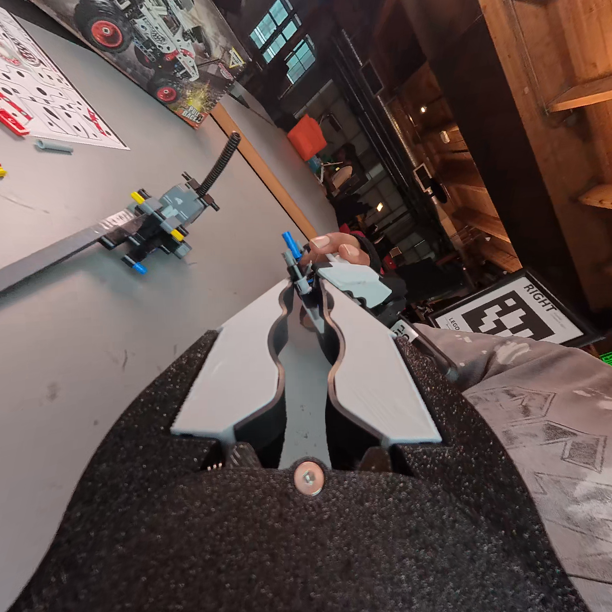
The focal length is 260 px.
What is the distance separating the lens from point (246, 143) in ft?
2.043

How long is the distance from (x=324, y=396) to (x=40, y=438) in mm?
259

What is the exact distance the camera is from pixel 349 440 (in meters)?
0.072

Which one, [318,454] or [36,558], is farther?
[318,454]

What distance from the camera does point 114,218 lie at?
179 millimetres

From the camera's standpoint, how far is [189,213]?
0.208 metres

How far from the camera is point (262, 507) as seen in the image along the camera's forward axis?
4.7 centimetres

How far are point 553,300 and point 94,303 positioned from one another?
936mm

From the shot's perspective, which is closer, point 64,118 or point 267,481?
point 267,481

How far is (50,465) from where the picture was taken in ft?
0.350

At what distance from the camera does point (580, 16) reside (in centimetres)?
245.5

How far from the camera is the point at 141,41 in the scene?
0.331 m

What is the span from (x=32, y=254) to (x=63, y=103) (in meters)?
0.194

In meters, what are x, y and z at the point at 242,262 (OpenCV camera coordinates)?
(-0.082, -0.056, 0.340)

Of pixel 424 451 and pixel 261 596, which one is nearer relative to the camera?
pixel 261 596

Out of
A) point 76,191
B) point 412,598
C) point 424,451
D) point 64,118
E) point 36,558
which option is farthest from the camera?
point 64,118

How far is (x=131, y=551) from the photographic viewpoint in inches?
1.66

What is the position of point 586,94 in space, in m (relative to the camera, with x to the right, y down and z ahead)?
(2.734, -2.065, 2.580)

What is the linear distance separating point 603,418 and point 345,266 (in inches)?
12.61

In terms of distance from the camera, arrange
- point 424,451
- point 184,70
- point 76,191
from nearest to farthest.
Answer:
point 424,451 → point 76,191 → point 184,70

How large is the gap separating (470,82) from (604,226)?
2547 mm

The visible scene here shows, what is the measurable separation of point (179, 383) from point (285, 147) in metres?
1.464

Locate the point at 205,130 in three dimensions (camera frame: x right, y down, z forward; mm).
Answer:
(-194, -340, 512)
